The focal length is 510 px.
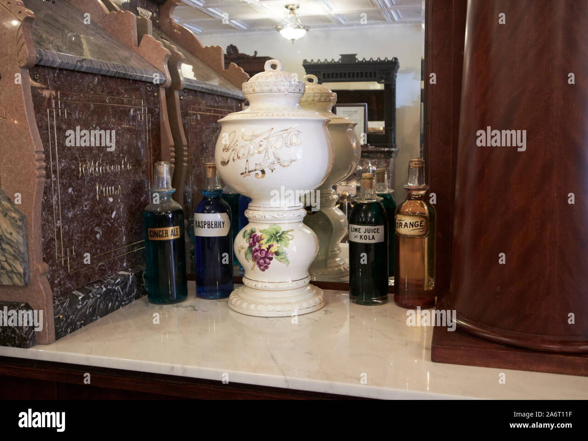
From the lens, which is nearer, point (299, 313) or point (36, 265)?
point (36, 265)

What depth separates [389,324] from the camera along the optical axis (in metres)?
1.04

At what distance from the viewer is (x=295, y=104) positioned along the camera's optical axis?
43.3 inches

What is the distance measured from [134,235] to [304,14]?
2.08 meters

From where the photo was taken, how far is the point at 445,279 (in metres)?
1.16

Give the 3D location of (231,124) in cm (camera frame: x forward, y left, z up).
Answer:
(107, 13, 20)

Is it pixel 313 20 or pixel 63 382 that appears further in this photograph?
pixel 313 20

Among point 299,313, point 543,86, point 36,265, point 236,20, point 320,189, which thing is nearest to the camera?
point 543,86

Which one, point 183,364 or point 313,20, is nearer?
point 183,364

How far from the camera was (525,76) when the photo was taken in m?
0.79

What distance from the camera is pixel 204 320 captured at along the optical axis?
3.54 ft

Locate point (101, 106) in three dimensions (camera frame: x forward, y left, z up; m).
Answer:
(1.10, 0.41, 0.24)

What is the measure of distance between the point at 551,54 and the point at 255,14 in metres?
2.52

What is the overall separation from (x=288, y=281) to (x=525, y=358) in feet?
1.59

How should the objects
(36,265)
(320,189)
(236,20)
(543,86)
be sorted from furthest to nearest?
(236,20) → (320,189) → (36,265) → (543,86)

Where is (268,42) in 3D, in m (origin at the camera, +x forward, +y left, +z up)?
(3.03, 0.15, 1.05)

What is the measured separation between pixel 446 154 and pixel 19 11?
862 mm

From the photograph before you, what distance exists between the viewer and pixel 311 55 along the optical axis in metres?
2.64

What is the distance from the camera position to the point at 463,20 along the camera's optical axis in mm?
1059

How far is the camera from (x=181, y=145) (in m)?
1.36

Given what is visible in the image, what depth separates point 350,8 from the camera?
10.4 ft

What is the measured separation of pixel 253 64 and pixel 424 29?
3.81 ft

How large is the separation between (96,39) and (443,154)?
0.83 m
